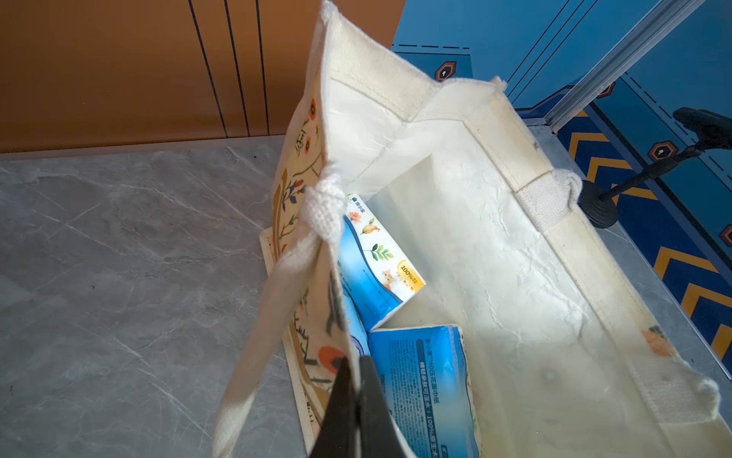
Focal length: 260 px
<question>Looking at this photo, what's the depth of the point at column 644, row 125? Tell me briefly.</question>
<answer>The point at column 644, row 125 sits about 24.7 inches away.</answer>
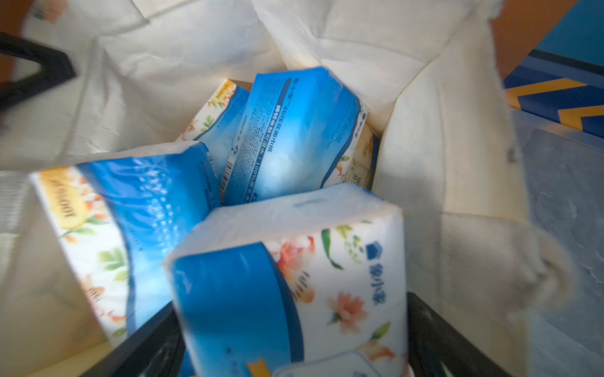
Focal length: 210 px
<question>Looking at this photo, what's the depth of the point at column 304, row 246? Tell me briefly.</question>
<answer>The point at column 304, row 246 sits about 3.0 inches away.</answer>
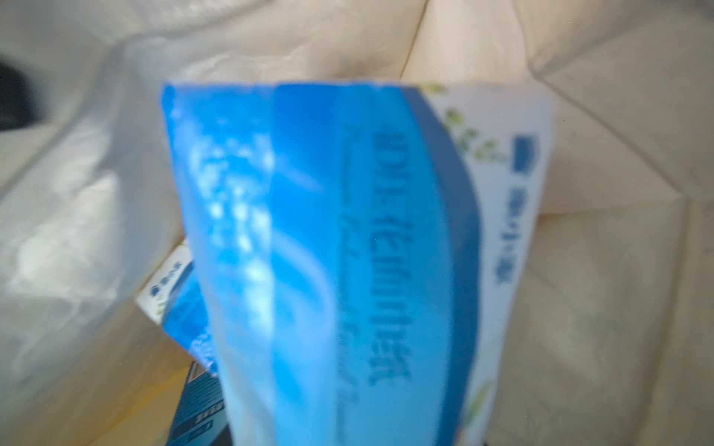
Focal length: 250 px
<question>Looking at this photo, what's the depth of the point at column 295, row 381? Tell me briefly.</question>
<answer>The point at column 295, row 381 sits about 1.9 inches away.</answer>
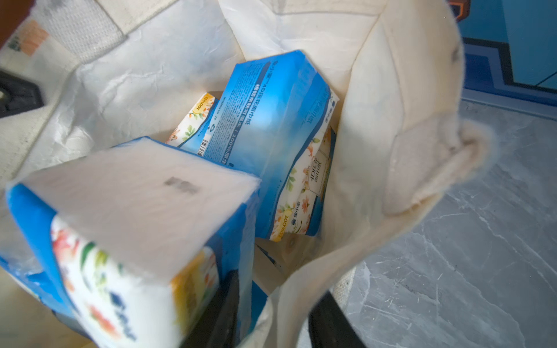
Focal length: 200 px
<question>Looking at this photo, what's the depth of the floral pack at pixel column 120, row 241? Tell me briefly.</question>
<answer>The floral pack at pixel column 120, row 241 sits about 2.7 inches away.</answer>
